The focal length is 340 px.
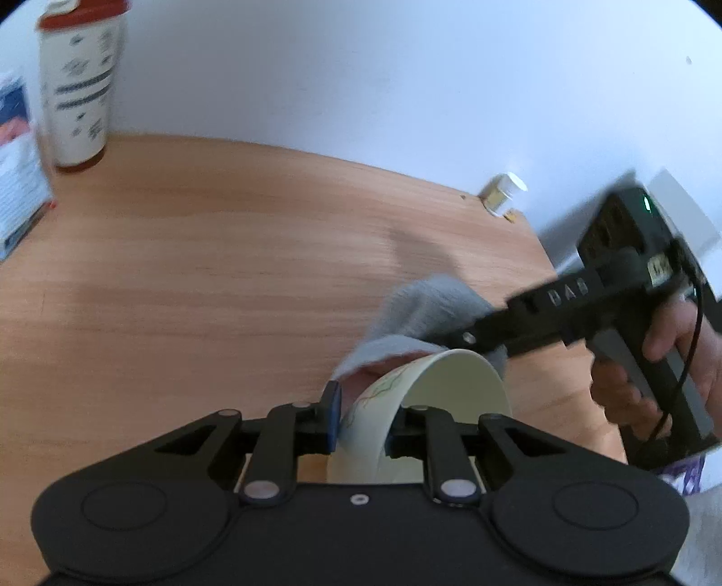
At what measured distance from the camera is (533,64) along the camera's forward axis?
0.953 ft

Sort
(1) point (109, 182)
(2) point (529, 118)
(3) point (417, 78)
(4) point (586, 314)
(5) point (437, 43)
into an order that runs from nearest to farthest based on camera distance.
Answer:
(4) point (586, 314) < (1) point (109, 182) < (5) point (437, 43) < (3) point (417, 78) < (2) point (529, 118)

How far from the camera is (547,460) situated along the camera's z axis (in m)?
0.064

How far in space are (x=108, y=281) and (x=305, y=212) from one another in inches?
7.53

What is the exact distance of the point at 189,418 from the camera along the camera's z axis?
18.4cm

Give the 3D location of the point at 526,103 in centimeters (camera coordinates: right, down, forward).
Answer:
(21.5, -26.2, 34.4)

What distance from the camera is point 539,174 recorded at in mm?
463

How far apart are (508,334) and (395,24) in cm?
30.4

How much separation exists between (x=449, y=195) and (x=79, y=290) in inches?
17.74

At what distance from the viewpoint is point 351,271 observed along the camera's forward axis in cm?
30.3

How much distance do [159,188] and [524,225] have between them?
21.10 inches

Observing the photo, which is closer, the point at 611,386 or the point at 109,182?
the point at 611,386

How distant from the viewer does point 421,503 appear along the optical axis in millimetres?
55

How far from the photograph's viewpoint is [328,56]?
0.880 ft

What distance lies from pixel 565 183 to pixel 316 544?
62.9cm

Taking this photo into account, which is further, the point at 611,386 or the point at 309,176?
the point at 309,176

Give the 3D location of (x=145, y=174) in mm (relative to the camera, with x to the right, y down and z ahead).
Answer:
(-205, -125, 259)

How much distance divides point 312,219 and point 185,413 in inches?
8.24

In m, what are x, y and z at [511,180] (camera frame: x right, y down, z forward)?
(0.220, -0.181, 0.435)

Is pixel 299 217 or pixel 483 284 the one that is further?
pixel 483 284

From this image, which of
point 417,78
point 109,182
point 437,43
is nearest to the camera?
point 109,182

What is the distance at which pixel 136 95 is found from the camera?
9.38 inches

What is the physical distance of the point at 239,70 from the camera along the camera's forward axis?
259 mm
